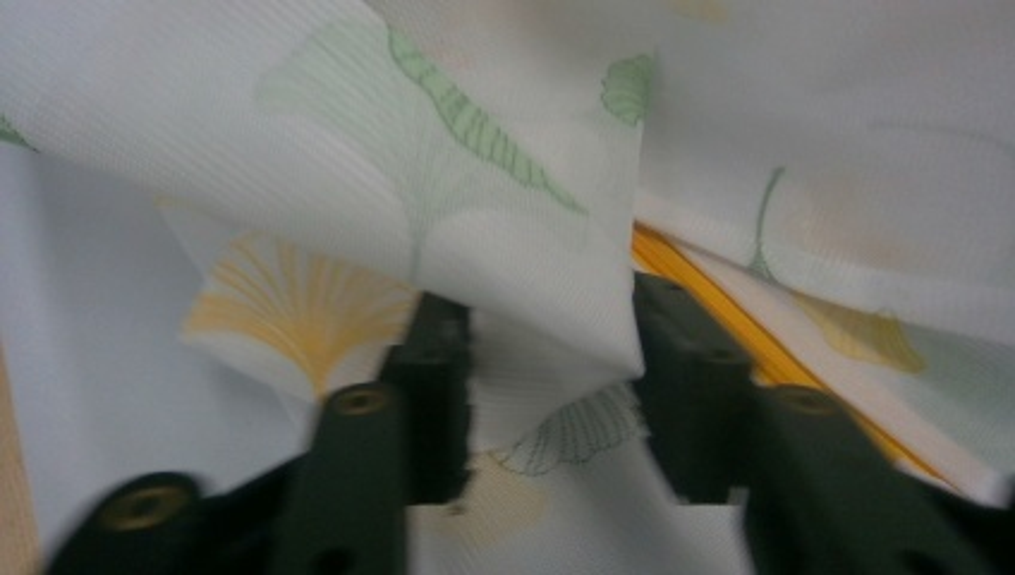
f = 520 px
### How broad is the green ginkgo leaf located at (x=628, y=75) (cm)? Number only.
1.3

### Of the orange strip located at (x=661, y=257) and the green ginkgo leaf located at (x=628, y=75), which sits deeper in the scene?
green ginkgo leaf

